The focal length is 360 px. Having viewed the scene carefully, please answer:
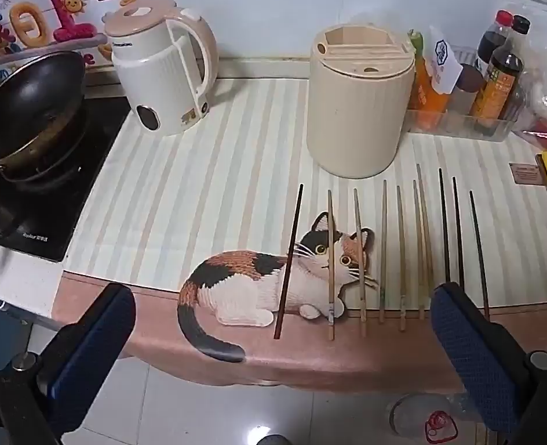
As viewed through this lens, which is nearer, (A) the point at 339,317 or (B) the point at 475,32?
(A) the point at 339,317

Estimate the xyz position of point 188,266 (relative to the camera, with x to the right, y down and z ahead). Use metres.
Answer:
(-0.124, 0.065, 0.511)

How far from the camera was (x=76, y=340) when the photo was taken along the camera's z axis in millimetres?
83

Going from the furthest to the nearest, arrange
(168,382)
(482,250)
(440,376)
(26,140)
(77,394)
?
(168,382) > (26,140) > (482,250) > (440,376) > (77,394)

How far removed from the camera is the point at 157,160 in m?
0.614

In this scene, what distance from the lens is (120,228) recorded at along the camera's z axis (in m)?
0.549

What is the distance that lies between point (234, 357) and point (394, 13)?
62.9 centimetres

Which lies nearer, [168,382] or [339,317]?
[339,317]

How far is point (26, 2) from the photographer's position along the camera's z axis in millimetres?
541

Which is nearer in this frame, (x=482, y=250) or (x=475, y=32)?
(x=482, y=250)

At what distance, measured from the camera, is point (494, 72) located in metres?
0.480

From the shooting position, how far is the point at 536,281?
1.459ft

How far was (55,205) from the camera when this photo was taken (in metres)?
0.575

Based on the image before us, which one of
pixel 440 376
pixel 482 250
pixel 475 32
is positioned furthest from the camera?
pixel 475 32

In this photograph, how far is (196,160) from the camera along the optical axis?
1.995 feet

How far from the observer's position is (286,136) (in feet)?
2.032

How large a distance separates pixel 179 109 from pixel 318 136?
26.3 cm

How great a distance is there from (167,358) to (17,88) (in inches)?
25.50

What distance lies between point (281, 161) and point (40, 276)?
0.467 m

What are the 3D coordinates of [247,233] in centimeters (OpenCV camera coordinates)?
(-3.8, 1.7, 53.1)

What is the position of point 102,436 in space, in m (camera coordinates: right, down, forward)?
(-0.622, 0.798, 1.022)

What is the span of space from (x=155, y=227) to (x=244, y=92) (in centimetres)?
33.3

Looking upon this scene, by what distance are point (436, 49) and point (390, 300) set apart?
408mm
